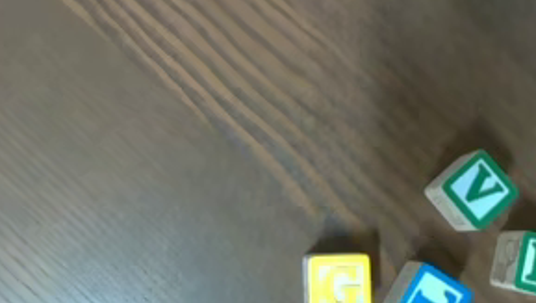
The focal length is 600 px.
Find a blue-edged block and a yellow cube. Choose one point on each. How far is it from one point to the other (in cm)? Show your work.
Blue-edged block: at (431, 298), depth ≈ 29.5 cm
Yellow cube: at (334, 270), depth ≈ 29.2 cm
Offset across the image ≈ 4.9 cm
Depth offset = 29.5 − 29.2 = 0.3 cm
Distance = √(offset across the image² + depth offset²) = √(4.9² + 0.3²) = 4.9 cm
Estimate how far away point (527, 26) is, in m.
0.344
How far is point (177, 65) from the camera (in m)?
0.323
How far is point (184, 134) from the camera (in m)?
0.321
